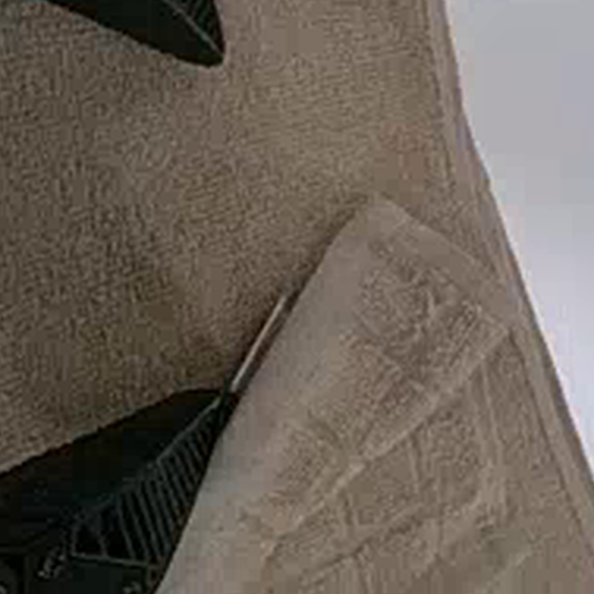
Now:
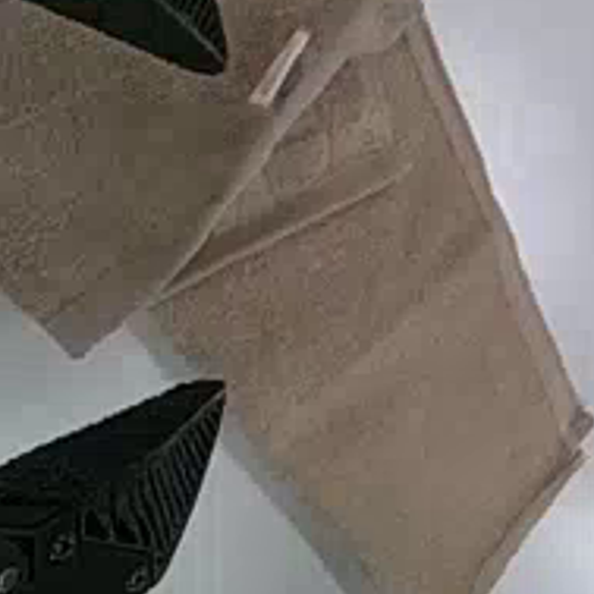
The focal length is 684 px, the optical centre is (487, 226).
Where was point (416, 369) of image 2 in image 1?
out of view
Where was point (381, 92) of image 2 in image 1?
[497, 471]
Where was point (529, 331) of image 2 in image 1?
out of view
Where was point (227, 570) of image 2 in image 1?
out of view
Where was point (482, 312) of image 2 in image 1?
out of view
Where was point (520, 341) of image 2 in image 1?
out of view
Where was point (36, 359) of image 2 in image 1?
out of view
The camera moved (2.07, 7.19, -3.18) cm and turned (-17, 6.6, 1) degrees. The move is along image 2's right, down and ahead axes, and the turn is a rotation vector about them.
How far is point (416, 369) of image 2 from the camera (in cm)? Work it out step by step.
Same point in image 1: out of view, so can't triangulate
Depth by eye: about 34.5 cm
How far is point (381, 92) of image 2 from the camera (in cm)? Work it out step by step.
Same point in image 1: (497, 471)
Lens distortion: small
Corrected for the turn = (497, 471) rotated by (17, -6.6, -1) degrees = (421, 259)
Parallax in y = 259 - 92 = 167 px
Pixels from centre = 259 - 226 = 33 px
Depth = (focal length * move down - pixels from centre * move ahead) / parallax = (684 * 7.19 - 33 * (-3.18)) / 167 = (4917.96 - (-104.94)) / 167 = 5022.9 / 167 = 30.1 cm
